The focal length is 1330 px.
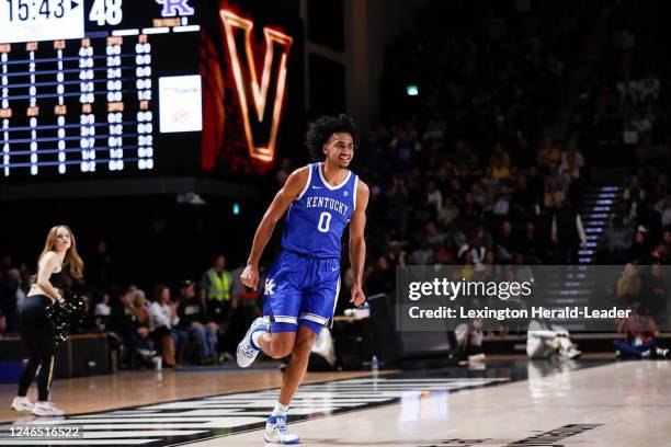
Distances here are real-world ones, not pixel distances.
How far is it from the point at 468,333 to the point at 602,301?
8.06ft

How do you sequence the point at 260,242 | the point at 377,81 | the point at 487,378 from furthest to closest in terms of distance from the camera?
the point at 377,81, the point at 487,378, the point at 260,242

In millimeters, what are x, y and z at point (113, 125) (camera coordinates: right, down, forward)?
(-3122, -1380, 18734)

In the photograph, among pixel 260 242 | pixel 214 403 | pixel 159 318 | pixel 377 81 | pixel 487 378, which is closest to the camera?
pixel 260 242

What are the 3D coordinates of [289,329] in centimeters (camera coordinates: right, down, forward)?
(-27, 64, 800)

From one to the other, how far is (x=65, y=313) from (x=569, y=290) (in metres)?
10.9

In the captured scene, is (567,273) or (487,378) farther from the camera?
(567,273)

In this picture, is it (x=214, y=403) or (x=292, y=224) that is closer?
(x=292, y=224)

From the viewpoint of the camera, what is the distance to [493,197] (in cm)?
2388

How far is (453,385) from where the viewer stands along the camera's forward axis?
1349 cm

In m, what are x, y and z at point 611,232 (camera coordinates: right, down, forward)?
(4.65, 0.16, 22.45)

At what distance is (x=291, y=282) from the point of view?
804 centimetres

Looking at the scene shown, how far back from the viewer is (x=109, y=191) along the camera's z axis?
19.7 metres

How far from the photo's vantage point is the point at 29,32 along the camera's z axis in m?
17.6

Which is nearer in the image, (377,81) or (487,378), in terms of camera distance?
(487,378)

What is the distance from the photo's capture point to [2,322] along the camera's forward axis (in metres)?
18.2

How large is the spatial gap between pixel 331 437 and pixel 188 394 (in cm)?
533

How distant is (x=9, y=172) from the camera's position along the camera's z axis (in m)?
19.0

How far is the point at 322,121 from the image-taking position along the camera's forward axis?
833 cm

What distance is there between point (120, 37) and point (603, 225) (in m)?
9.74

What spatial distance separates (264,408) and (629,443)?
4.36 metres

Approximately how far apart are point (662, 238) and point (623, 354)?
3210 millimetres

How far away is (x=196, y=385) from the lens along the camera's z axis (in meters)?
15.1
